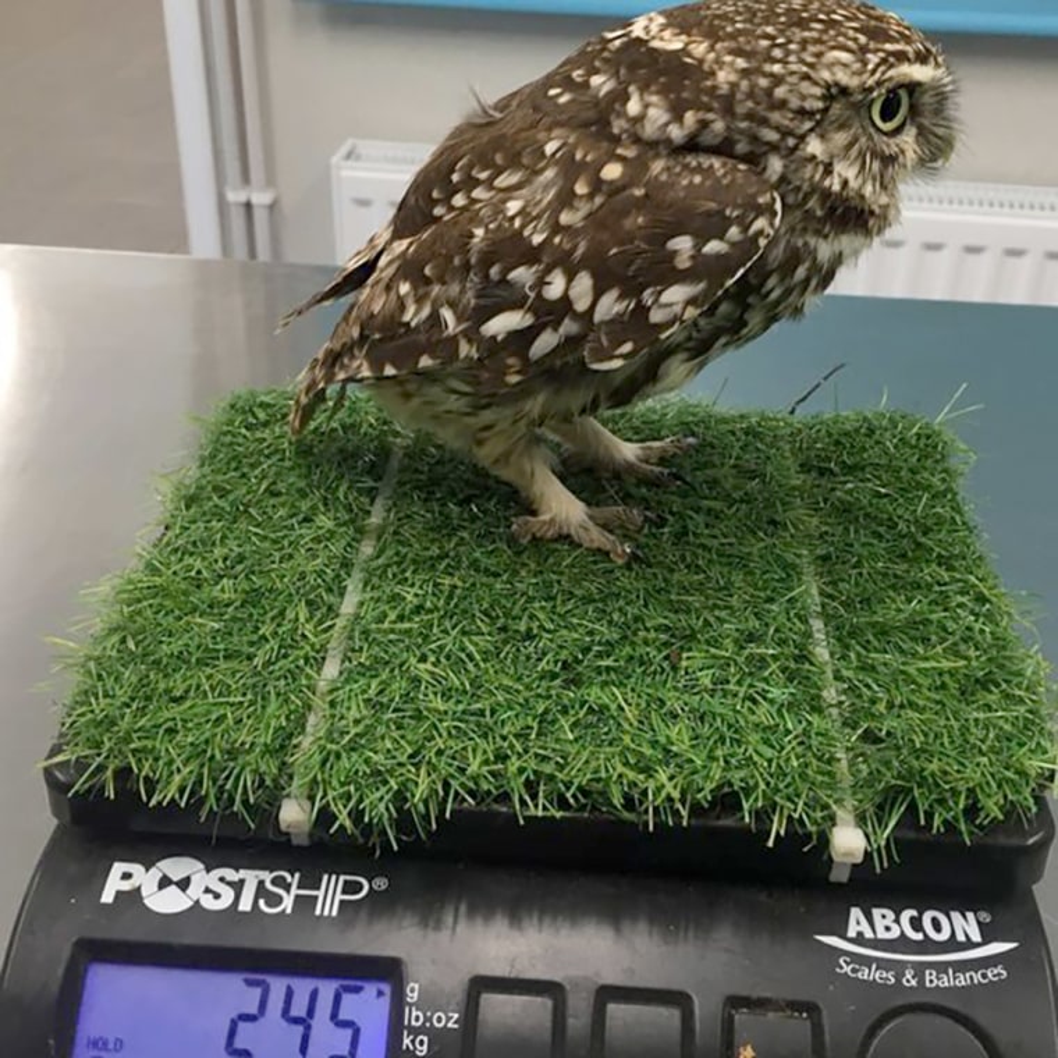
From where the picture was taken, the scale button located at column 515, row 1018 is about 43 cm away.
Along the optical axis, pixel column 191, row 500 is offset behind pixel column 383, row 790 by 10 cm.
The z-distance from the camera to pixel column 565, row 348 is 48 cm.
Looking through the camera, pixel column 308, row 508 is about 55 cm away.
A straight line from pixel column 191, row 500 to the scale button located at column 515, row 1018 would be 19 cm long.
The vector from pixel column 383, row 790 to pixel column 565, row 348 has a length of 11 cm.
